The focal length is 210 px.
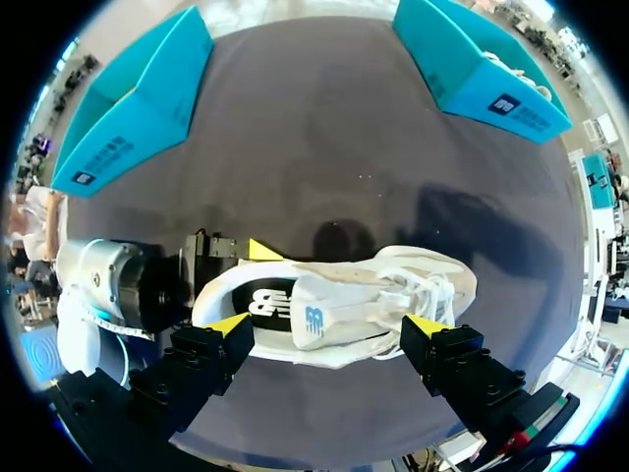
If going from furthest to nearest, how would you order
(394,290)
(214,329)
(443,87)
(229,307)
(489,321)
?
1. (489,321)
2. (443,87)
3. (229,307)
4. (394,290)
5. (214,329)

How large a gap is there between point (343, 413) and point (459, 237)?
307mm

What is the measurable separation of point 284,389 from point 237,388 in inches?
2.91

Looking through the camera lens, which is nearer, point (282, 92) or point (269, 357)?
point (269, 357)

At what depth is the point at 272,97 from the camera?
24.3 cm

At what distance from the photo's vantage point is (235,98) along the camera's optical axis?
0.790 ft

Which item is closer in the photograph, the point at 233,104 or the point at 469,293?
the point at 469,293

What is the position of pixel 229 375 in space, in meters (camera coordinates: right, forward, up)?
(-0.045, 0.073, -0.061)

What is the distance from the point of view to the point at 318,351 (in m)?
0.15

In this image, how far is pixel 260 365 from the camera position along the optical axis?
22.9 cm

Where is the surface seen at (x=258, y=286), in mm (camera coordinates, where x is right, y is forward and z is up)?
(-69, 195, -45)

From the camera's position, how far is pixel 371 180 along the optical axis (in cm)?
24.3

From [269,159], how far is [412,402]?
41.3 centimetres

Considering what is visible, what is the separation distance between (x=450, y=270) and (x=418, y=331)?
4.89 inches

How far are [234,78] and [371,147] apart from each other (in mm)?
265

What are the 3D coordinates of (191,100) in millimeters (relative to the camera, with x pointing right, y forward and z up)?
(-226, 225, 233)

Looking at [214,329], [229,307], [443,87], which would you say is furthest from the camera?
[443,87]

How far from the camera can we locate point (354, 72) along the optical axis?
0.818 feet

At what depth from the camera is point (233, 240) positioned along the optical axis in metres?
0.20

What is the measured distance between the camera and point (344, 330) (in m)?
0.16

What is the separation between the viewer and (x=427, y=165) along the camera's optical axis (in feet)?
0.81

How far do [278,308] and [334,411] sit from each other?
0.20 metres

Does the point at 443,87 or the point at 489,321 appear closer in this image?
the point at 443,87
